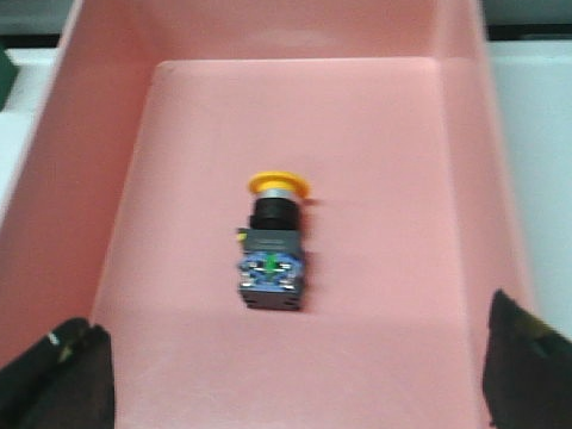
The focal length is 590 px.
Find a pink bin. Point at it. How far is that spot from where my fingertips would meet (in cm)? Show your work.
Where the fingertips would meet: at (297, 357), depth ≈ 11.7 cm
Pink bin: at (322, 57), depth ≈ 44.8 cm
Forward = object depth - fingertip depth = 44.8 - 11.7 = 33.1 cm
Right of the fingertips ≈ 2.8 cm
Down from the fingertips ≈ -13.7 cm
Distance = √(forward² + right² + down²) = √(33.1² + 2.8² + (-13.7)²) = 35.9 cm
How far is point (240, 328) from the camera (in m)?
0.339
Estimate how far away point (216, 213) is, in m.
0.385
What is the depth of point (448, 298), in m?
0.335
